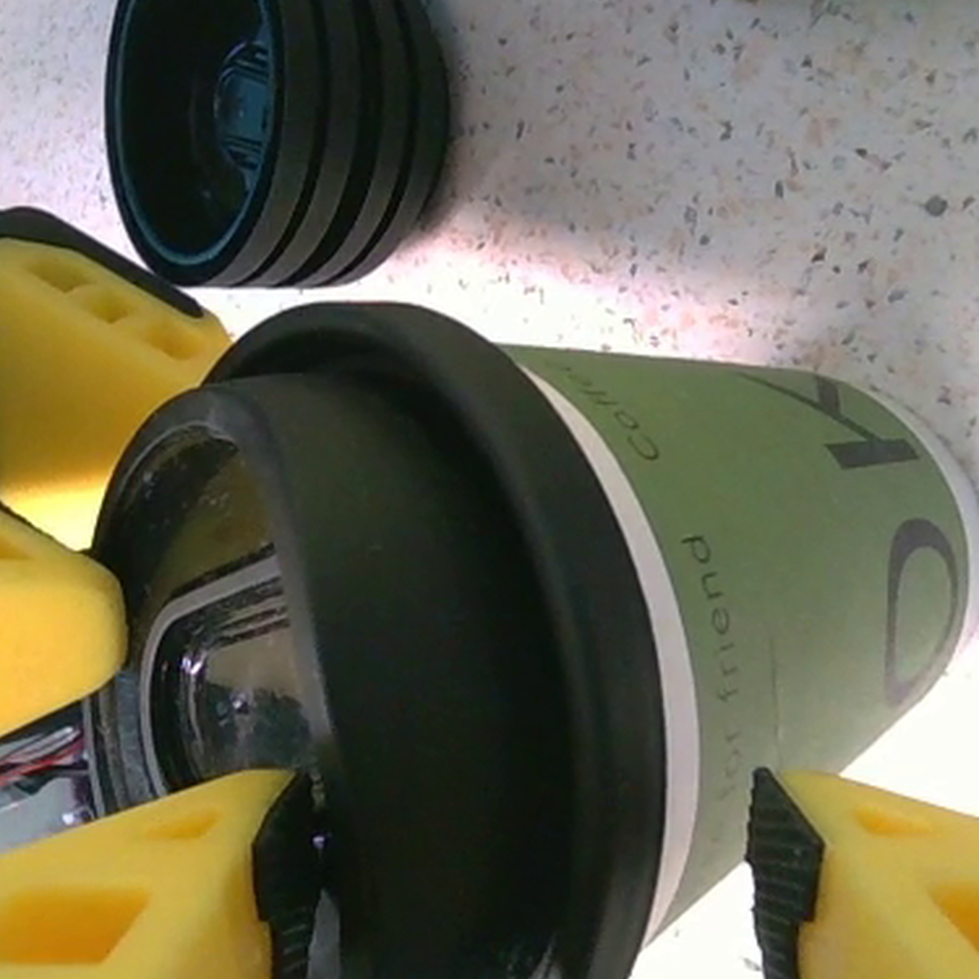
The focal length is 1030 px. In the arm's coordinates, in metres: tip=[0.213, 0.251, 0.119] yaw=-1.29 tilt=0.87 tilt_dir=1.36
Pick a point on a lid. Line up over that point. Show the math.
Lid: pixel (434, 667)
Where the gripper would land: (530, 820)
Error right in the image ≈ 0.000 m
Error up in the image ≈ 0.017 m
Image right, in the arm's axes = (cos(yaw), sin(yaw)) = (cos(-1.29), sin(-1.29)) = (0.277, -0.961)
Image up, in the arm's axes = (-sin(yaw), cos(yaw)) = (0.961, 0.277)
Move = error right × image right + error up × image up = 0.000 × (0.277, -0.961) + 0.017 × (0.961, 0.277) = (0.016, 0.005) m
Goal = tip + move = (0.213, 0.251) + (0.016, 0.005) = (0.229, 0.256) m
Distance to move = √(0.016² + 0.005²) = 0.017 m
Lined up before the move (within 0.02 m)? 0.017 < 0.02, so yes
